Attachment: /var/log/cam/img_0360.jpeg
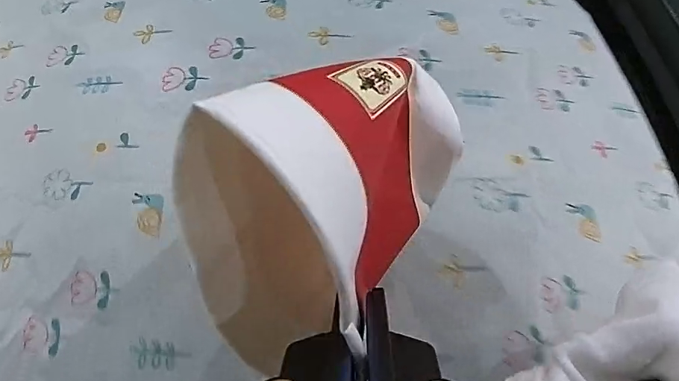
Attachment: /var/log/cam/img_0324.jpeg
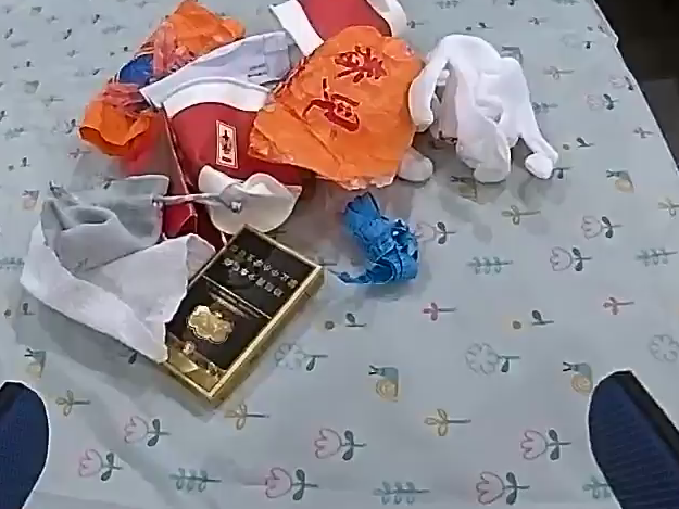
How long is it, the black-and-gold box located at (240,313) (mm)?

91

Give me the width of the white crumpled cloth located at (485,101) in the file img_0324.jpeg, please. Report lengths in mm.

100

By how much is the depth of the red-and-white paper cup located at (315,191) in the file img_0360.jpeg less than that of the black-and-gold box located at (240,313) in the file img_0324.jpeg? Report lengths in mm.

247

